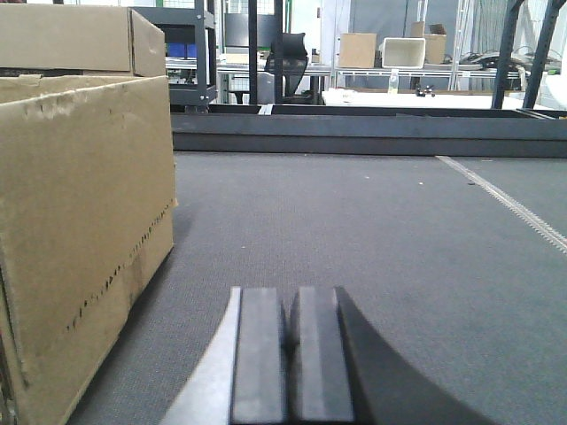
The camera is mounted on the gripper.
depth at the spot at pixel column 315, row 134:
0.955m
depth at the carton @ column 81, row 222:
0.284m
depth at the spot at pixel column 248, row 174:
0.821m
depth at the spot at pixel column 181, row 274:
0.473m
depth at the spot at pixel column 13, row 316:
0.222m
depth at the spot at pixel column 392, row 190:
0.747m
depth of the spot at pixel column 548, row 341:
0.377m
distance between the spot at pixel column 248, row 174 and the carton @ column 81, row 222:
0.544m
